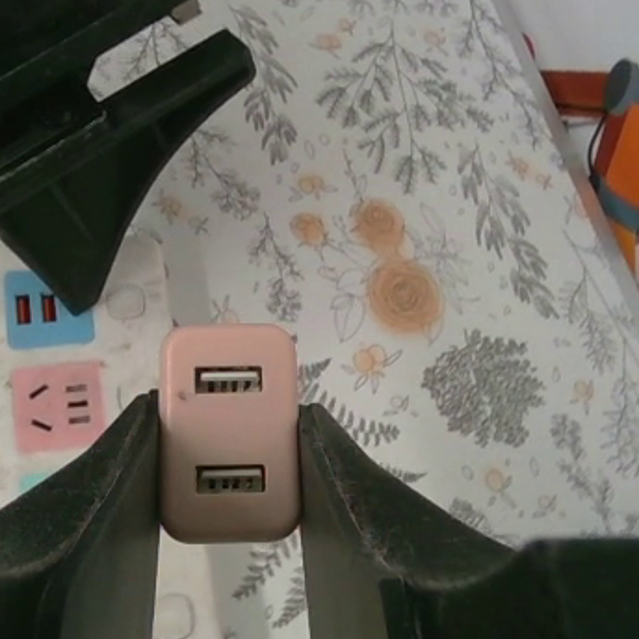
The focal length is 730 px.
In the picture, is the small pink cube plug further left or further right than the socket? Right.
to bring the socket to the small pink cube plug, closer to camera or farther from camera? Closer.
Is the small pink cube plug narrow enough for the robot's fingers, which open to 4cm? Write 1 for yes and 0 for no. 1
